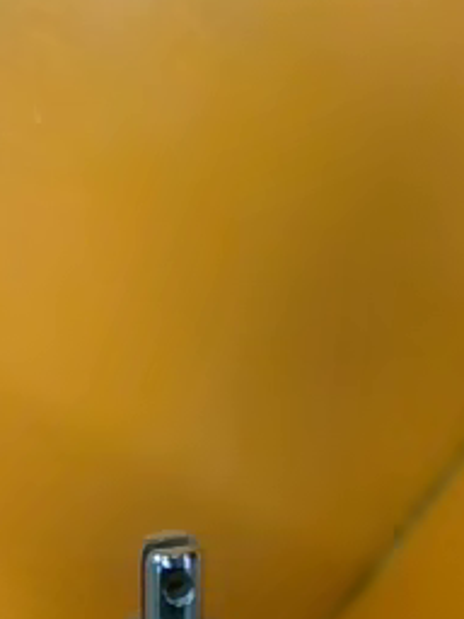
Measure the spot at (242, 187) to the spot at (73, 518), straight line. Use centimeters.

about 7.3 cm

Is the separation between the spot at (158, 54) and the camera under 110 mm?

no

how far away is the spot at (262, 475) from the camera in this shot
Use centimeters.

about 18.3 cm

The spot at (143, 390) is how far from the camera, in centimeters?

about 17.6 cm

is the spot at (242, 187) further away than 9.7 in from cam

no

